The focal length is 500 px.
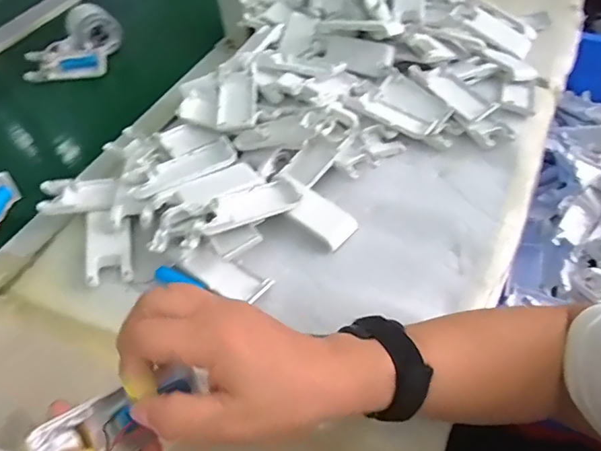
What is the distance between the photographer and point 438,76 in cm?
57.3

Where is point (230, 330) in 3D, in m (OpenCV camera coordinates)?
(-0.037, 0.056, 0.272)

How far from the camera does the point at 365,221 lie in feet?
1.596

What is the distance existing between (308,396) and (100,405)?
0.371ft

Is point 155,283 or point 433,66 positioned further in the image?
point 433,66

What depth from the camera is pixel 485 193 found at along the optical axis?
505 mm

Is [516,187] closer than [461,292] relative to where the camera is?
No

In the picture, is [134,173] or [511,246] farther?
[134,173]

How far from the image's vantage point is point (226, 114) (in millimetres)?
530

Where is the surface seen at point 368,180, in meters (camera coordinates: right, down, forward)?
(0.070, -0.046, 0.512)

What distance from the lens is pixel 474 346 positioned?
0.322 m

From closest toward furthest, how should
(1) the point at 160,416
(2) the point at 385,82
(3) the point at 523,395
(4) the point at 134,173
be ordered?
1. (1) the point at 160,416
2. (3) the point at 523,395
3. (4) the point at 134,173
4. (2) the point at 385,82

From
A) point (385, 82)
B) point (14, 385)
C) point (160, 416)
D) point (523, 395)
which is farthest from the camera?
point (385, 82)

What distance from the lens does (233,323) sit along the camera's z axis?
0.901 ft

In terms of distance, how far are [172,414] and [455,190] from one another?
1.186 ft

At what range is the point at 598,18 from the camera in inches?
34.09

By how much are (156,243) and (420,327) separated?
0.244 m

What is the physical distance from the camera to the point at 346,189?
506mm

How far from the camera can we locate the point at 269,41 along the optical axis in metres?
0.623

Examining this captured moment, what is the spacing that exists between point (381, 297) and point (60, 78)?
532 millimetres

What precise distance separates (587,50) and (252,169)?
0.547 metres

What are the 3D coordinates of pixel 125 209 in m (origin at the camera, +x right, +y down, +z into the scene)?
(-0.166, -0.016, 0.491)

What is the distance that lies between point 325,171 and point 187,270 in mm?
169
